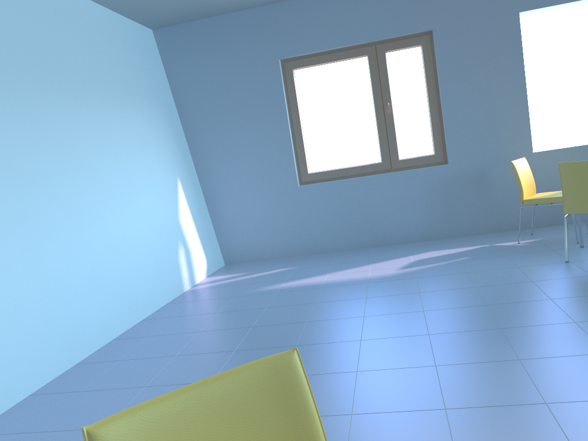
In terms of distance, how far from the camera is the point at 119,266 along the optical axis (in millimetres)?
3652

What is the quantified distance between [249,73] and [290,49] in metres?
0.47

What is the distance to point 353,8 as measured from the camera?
16.2 feet

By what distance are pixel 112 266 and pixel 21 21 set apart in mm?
1650

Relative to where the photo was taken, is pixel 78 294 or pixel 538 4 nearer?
pixel 78 294

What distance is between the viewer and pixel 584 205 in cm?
353

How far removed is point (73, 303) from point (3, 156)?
0.94 m

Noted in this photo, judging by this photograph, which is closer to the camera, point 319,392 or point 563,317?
point 319,392

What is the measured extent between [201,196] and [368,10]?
2.45 meters

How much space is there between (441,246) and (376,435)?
3152 millimetres

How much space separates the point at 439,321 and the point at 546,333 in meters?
0.56

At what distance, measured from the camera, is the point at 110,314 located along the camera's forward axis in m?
3.49

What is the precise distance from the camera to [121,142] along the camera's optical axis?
4.07 metres

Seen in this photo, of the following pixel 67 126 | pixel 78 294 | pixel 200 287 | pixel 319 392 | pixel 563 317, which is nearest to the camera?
pixel 319 392

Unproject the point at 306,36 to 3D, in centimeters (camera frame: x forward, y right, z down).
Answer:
(504, 12, -178)

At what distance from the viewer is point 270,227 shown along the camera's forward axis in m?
5.38

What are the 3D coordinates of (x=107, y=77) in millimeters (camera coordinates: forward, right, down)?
(4131, -1476, -1135)

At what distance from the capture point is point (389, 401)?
6.81 feet

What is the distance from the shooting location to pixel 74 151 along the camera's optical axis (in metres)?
3.43

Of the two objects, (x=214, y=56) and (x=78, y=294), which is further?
(x=214, y=56)

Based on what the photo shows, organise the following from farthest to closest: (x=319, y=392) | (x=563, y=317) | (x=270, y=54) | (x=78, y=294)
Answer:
(x=270, y=54) > (x=78, y=294) > (x=563, y=317) > (x=319, y=392)

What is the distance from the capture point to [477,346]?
2.47m

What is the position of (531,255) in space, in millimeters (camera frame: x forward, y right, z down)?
(3972, 1805, 266)
